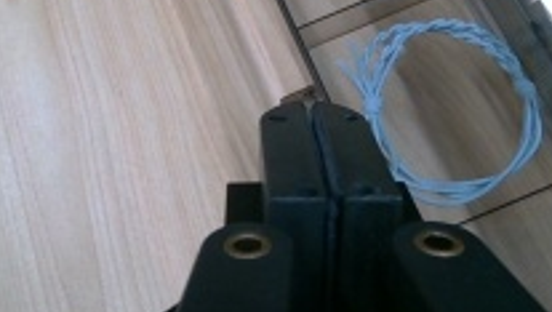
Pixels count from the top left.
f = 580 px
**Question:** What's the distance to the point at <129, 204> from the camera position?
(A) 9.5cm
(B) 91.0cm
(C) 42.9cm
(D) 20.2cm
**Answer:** (D) 20.2cm

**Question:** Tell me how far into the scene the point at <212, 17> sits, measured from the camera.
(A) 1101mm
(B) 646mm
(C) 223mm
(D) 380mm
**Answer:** (C) 223mm

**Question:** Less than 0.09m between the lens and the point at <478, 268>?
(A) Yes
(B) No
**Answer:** (A) Yes

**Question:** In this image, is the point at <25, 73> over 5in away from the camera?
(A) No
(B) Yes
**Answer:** (B) Yes

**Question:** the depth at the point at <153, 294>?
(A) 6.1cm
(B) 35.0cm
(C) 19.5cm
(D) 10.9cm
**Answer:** (C) 19.5cm

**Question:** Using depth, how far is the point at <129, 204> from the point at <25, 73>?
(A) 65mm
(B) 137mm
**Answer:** (A) 65mm

